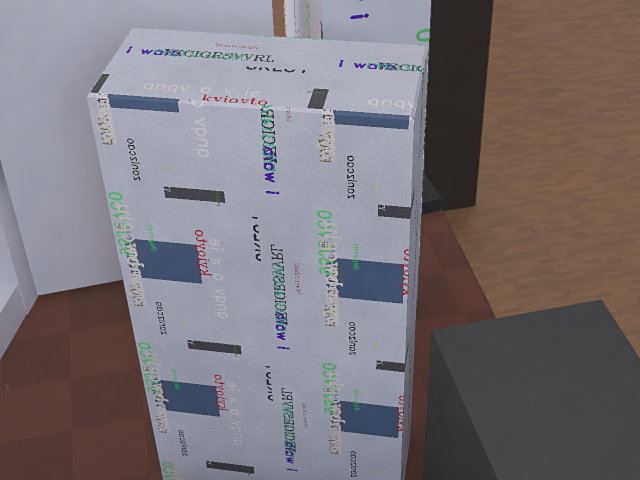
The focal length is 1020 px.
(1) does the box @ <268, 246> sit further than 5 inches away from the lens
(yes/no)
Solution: yes
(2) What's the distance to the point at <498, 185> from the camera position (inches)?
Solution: ~82 inches
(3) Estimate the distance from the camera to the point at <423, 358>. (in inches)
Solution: ~16 inches
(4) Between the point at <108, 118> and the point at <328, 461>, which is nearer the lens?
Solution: the point at <108, 118>
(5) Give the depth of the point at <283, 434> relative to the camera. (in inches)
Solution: ~13 inches
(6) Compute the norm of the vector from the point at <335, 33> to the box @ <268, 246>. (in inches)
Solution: ~4 inches
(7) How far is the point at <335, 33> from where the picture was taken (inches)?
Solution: ~14 inches
